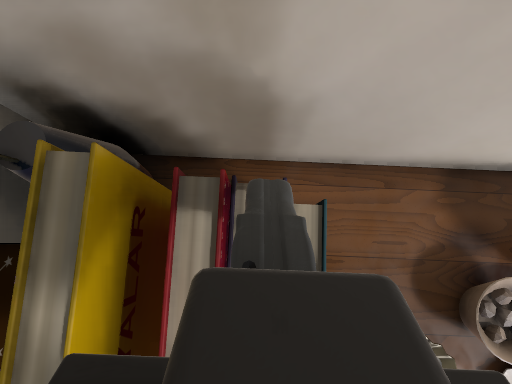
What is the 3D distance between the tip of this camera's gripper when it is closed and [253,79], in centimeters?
9.6

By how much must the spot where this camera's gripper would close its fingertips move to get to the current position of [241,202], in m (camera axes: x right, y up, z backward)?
(-0.015, -0.005, -0.021)

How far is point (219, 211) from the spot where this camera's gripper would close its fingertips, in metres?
0.027

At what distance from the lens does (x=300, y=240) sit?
0.375 feet

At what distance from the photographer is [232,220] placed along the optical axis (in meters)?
0.184

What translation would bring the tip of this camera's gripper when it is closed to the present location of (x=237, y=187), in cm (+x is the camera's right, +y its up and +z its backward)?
(-1.7, 0.4, -2.2)

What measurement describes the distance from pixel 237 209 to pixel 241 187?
13 mm

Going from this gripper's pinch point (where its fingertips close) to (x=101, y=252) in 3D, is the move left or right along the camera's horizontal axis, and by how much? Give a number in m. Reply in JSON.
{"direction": "left", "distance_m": 0.078}

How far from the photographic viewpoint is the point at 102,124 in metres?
0.326

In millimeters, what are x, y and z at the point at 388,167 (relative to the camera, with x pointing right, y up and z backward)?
(176, 32, -434)

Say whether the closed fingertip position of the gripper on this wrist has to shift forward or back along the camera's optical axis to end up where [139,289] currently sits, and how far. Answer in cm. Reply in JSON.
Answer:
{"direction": "forward", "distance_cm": 3.7}

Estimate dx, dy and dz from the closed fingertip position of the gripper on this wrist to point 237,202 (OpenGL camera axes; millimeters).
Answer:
(-17, -5, -21)

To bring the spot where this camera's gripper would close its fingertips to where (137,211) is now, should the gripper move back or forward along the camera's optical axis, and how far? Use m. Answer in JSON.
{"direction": "forward", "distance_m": 0.027}

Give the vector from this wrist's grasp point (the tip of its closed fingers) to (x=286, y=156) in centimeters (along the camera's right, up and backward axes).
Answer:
(3.2, 4.6, -24.6)

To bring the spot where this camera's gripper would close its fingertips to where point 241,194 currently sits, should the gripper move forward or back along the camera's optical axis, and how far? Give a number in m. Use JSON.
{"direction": "forward", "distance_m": 0.022}

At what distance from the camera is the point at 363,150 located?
14.74 inches

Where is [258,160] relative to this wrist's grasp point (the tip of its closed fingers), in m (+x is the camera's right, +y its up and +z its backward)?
(-0.003, 0.043, -0.266)

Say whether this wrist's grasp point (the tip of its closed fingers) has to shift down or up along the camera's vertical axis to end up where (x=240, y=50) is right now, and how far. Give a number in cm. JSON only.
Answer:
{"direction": "up", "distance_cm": 8.3}
